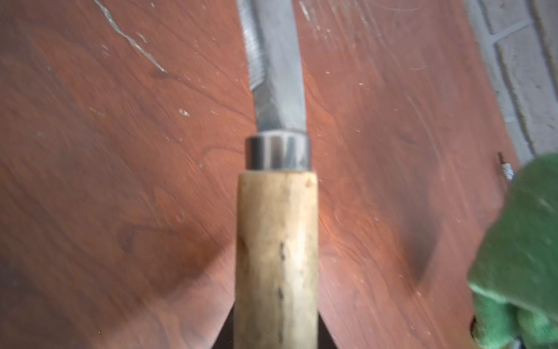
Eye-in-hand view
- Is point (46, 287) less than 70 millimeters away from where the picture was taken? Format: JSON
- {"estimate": false}
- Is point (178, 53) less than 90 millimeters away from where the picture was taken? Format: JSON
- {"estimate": false}
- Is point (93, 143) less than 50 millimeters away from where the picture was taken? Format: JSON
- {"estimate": false}
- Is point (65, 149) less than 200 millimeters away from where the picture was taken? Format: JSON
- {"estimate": true}
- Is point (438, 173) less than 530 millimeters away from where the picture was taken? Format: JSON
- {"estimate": true}
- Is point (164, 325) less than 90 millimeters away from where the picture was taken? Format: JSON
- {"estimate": false}
